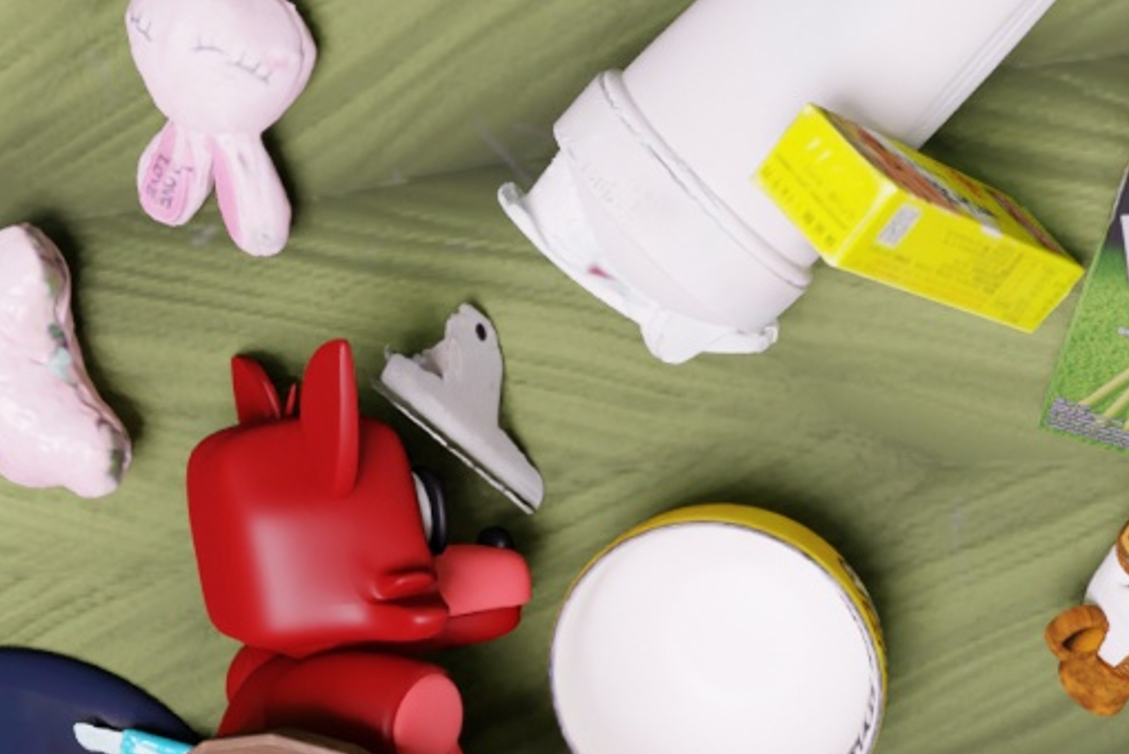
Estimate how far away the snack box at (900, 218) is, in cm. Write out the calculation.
Endpoints: (765, 159), (1067, 296)
Real size ≈ 10.1 cm
Size in pixels = √((1067 − 765)² + (296 − 159)²) = 332 px
Focal length ≈ 2040 px
Depth = focal length × real size / size in pixels = 2040 × 10.1 / 332 = 62.1 cm
